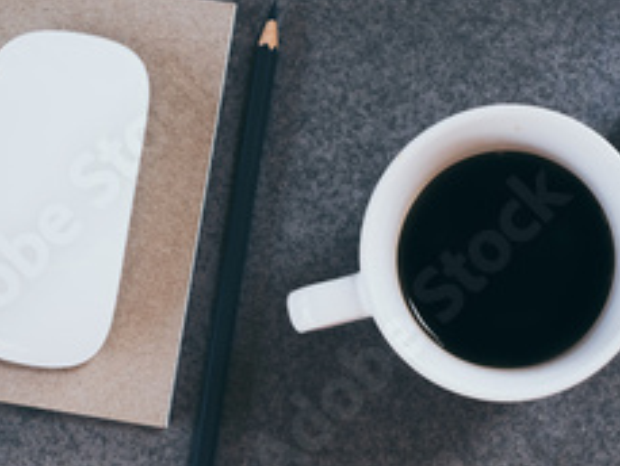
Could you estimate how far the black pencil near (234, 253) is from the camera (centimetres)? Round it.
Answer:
The black pencil near (234, 253) sits about 38 centimetres away.
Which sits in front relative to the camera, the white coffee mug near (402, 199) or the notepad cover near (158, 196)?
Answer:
The white coffee mug, I think.
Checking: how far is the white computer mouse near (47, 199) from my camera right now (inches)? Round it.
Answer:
About 15 inches.
